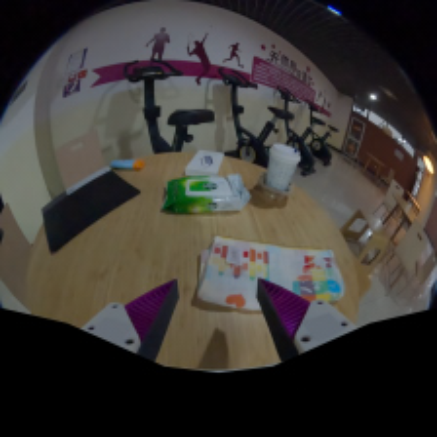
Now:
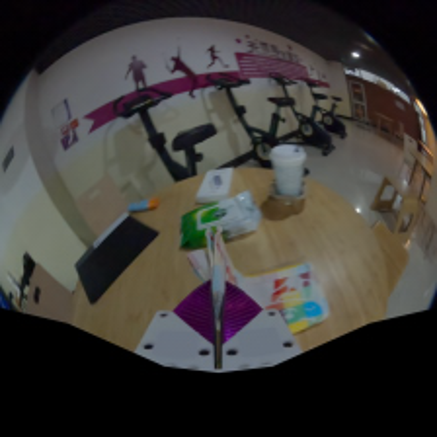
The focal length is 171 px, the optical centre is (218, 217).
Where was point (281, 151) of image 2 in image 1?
[281, 148]
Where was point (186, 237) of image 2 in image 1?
[171, 200]
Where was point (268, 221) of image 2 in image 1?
[252, 206]
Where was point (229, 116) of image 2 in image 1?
[224, 111]
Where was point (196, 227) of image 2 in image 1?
[184, 192]
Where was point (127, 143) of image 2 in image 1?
[122, 107]
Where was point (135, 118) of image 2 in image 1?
[139, 85]
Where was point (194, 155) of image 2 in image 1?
[185, 134]
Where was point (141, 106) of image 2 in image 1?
[151, 75]
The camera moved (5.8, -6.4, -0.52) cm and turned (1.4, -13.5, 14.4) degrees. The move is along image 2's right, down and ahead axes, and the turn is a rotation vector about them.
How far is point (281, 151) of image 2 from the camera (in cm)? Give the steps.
Match in image 1: (281, 148)
Lens distortion: too large to triangulate
Depth by eye ≈ 37.8 cm
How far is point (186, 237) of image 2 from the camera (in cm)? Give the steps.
Match in image 1: (171, 200)
Lens distortion: small
Without the rotation = (171, 200) rotated by (-1.4, 13.5, -14.4) degrees = (210, 212)
Shift in y = 212 − 237 = -25 px
Pixels from centre = 212 − 217 = -5 px
Depth = (focal length × move down − pixels from centre × move ahead) ÷ shift = (171 × (-6.4) − (-5) × (-0.52)) ÷ (-25) = (-1094.4 − 2.6) ÷ (-25) = -1097 ÷ (-25) = 43.9 cm
